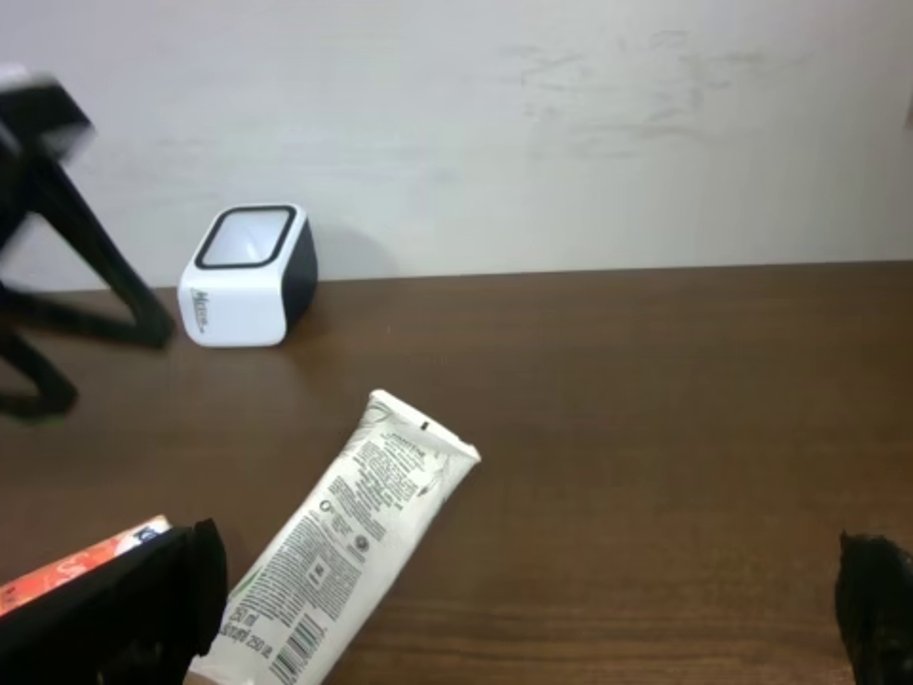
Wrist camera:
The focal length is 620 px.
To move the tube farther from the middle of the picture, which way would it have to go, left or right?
left
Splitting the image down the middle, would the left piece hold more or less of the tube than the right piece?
more
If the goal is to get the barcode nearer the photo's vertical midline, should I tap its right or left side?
left
